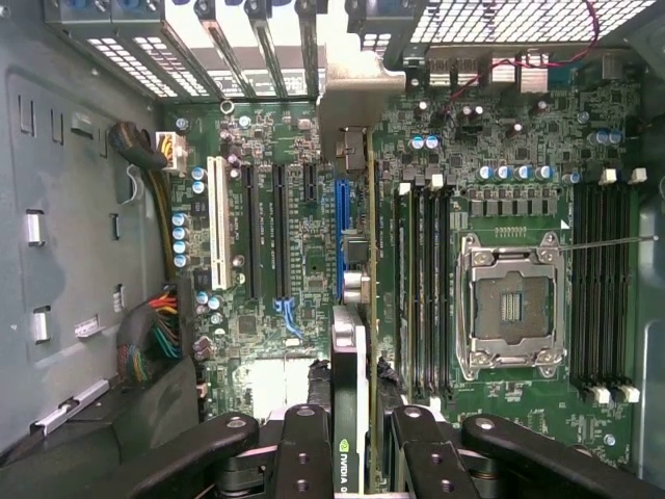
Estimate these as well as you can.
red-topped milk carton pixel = Not in this picture
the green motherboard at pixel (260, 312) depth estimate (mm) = 281
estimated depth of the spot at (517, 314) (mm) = 282
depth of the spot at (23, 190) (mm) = 152
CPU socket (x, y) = (510, 306)
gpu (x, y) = (352, 404)
